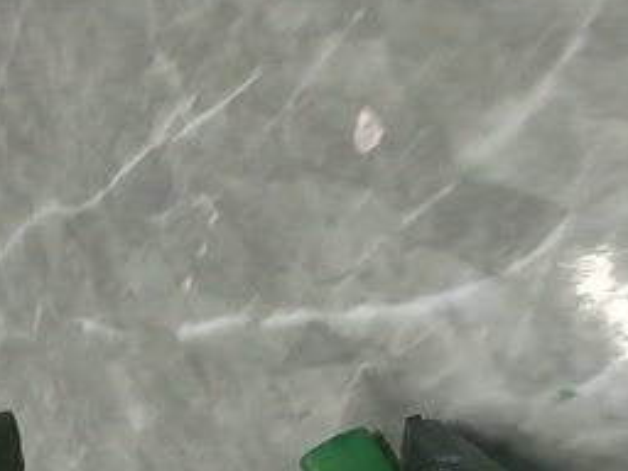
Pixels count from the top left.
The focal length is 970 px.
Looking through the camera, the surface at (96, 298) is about 9.2 inches away.
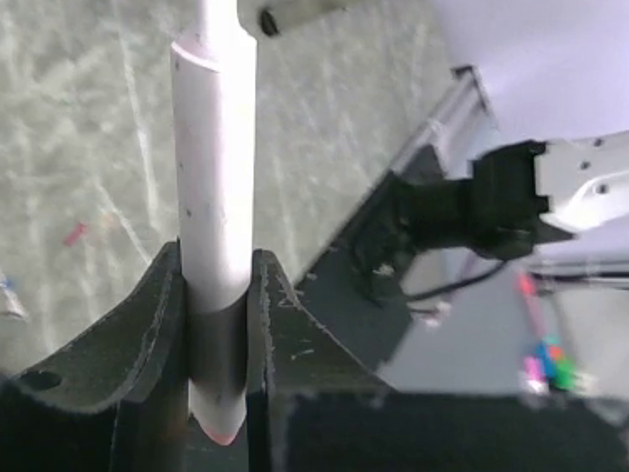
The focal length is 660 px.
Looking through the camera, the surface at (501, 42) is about 31.2 inches away.
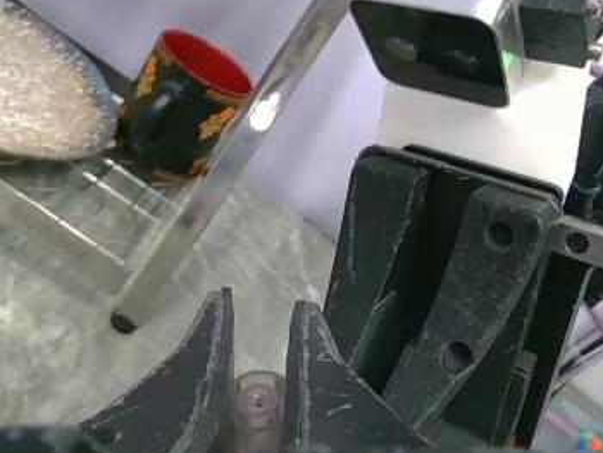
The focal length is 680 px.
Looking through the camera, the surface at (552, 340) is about 7.8 inches away.
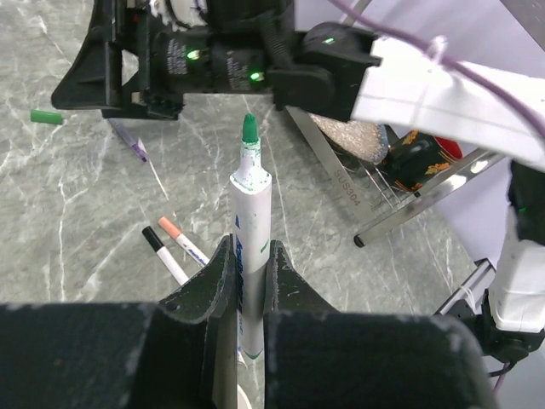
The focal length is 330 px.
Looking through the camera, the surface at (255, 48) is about 11.1 inches away.
